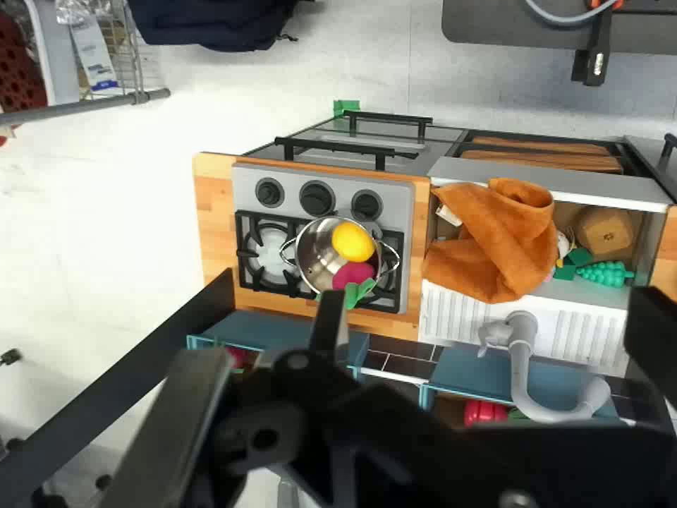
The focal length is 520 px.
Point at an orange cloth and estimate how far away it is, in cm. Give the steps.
Pixel: (498, 269)
Edge pixels: (485, 301), (500, 178)
Span in pixels = sqrt((500 - 485)^2 + (301 - 178)^2) = 124 px
True span: about 17.9 cm
Distance = focal length * true span / span in pixels = 520 * 17.9 / 124 = 75.1 cm
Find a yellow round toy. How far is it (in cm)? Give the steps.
Pixel: (351, 240)
Edge pixels: (336, 226), (368, 258)
Span in pixels = sqrt((368 - 336)^2 + (258 - 226)^2) = 45 px
True span: about 6.3 cm
Distance = focal length * true span / span in pixels = 520 * 6.3 / 45 = 72.8 cm
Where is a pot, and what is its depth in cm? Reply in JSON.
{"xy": [319, 262], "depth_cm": 77.4}
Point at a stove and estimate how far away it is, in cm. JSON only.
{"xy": [285, 196], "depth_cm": 80.1}
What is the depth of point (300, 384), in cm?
10.8
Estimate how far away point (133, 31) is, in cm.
140.0
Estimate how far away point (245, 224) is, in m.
0.840
